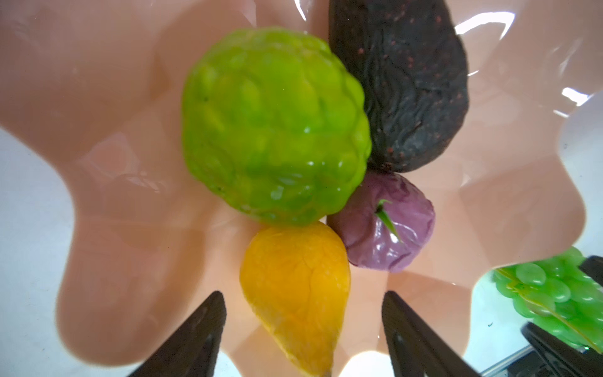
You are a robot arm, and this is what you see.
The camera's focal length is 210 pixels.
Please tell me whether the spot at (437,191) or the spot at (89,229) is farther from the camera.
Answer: spot at (437,191)
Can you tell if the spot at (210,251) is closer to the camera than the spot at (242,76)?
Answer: No
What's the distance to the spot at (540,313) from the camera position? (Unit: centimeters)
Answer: 18
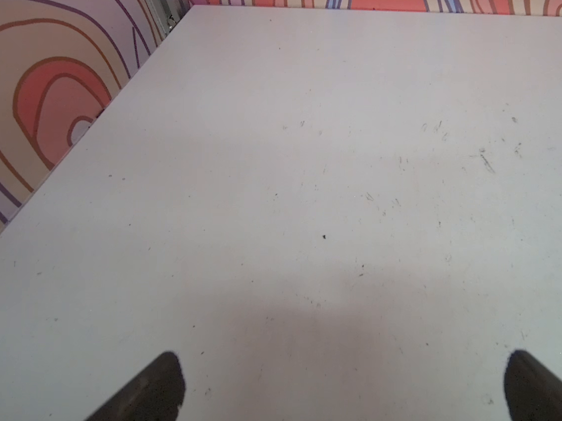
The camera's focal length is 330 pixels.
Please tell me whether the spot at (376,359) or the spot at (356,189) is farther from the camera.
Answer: spot at (356,189)
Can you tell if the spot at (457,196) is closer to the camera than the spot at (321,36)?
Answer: Yes
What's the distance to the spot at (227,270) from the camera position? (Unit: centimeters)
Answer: 20
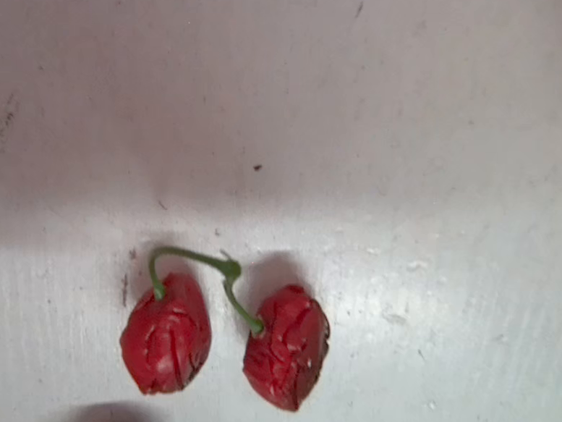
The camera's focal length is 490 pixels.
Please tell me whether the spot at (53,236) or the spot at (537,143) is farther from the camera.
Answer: spot at (537,143)
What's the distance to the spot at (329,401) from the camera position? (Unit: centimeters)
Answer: 17
